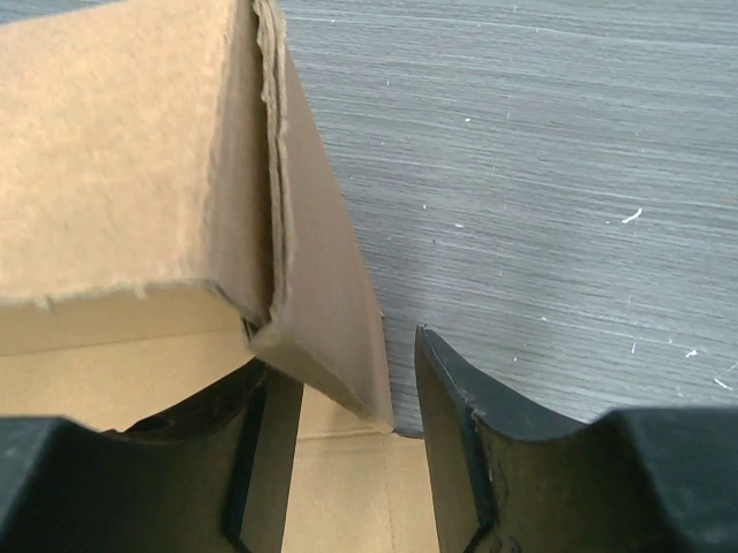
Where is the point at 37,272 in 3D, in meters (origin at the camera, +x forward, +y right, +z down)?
(0.054, -0.039, -0.001)

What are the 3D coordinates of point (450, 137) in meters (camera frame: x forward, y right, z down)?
(0.256, 0.050, -0.082)

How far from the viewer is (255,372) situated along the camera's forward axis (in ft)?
0.34

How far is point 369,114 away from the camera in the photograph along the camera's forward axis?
0.27 meters

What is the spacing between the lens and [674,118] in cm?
24.1

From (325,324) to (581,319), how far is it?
17.7cm

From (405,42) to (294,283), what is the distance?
255 millimetres

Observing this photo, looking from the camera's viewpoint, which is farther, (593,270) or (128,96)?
(593,270)

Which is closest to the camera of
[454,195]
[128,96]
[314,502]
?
[128,96]

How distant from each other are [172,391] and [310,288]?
18.9 cm

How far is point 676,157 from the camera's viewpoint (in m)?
0.24

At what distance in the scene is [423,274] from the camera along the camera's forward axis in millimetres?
239

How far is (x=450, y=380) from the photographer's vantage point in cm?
9.8

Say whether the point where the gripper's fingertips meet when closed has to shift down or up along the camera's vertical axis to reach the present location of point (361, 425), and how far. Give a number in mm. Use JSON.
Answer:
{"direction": "down", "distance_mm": 54}

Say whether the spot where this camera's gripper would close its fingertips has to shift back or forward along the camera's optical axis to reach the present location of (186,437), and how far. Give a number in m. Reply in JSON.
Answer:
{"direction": "back", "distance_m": 0.084}

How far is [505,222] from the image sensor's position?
240mm

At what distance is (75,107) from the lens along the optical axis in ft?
0.22

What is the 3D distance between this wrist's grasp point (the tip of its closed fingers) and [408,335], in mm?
88

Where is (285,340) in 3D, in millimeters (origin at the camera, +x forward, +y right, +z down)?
(67, -11, 9)

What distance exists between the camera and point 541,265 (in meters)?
0.23

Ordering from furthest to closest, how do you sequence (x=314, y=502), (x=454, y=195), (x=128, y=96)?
(x=454, y=195)
(x=314, y=502)
(x=128, y=96)

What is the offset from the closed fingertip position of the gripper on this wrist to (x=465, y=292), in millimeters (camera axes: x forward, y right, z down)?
(85, 55, -13)

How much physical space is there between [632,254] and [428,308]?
0.11 meters

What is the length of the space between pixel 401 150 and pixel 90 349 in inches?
8.18

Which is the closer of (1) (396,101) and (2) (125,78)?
(2) (125,78)

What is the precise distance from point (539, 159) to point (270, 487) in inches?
8.56

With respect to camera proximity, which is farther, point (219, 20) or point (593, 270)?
point (593, 270)
